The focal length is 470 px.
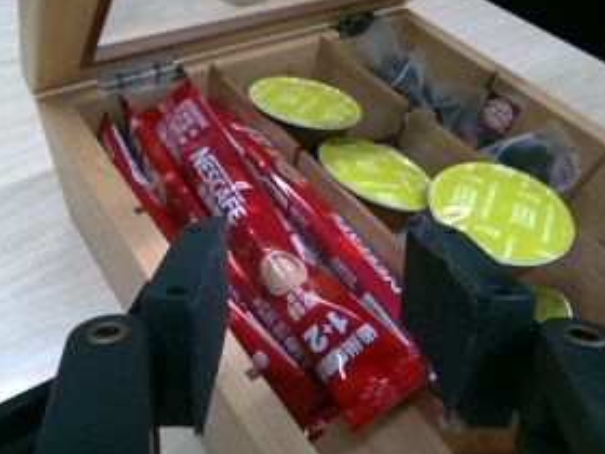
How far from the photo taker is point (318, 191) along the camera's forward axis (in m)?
0.19

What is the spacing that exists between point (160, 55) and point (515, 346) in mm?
190

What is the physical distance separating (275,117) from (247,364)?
113mm

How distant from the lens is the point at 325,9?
25.2cm

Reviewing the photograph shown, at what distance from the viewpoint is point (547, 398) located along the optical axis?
69mm

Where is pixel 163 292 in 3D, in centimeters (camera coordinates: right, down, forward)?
(-2.2, 1.0, 7.1)

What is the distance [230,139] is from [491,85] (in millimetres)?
163

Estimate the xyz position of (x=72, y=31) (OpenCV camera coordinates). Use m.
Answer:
(-0.075, -0.063, 0.148)

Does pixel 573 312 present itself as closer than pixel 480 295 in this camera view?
No

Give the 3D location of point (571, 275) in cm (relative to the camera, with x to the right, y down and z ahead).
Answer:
(10.7, 2.0, 19.2)

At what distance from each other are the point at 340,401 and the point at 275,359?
2.3 centimetres

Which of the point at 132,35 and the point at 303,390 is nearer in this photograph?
the point at 303,390

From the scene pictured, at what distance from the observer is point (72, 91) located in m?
0.20

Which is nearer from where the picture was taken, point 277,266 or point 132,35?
point 277,266

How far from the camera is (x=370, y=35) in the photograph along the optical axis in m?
0.26

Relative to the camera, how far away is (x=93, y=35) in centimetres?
15.7

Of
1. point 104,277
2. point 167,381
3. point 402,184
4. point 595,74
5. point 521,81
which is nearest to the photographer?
point 167,381

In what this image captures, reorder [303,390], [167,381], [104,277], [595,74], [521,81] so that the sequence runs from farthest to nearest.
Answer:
[595,74]
[521,81]
[104,277]
[303,390]
[167,381]

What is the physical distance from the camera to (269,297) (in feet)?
0.48

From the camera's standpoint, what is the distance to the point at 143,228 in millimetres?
155

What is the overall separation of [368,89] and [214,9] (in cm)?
8.6

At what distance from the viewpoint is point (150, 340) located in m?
0.07

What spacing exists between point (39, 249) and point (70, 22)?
0.13 meters
